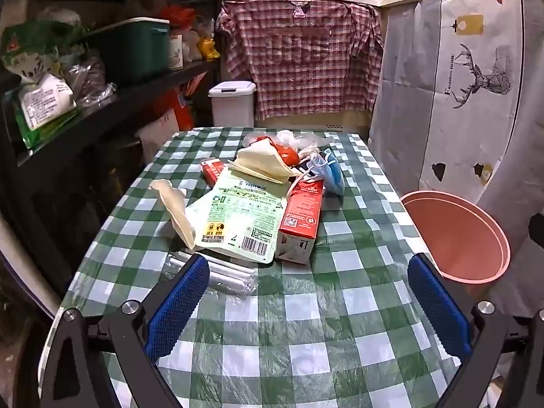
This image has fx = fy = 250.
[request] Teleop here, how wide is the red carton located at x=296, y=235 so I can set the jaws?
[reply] 3.9 cm
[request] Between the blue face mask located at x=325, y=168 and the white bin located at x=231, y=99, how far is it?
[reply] 80.1 cm
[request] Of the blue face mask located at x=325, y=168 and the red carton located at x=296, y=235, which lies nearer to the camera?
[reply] The red carton
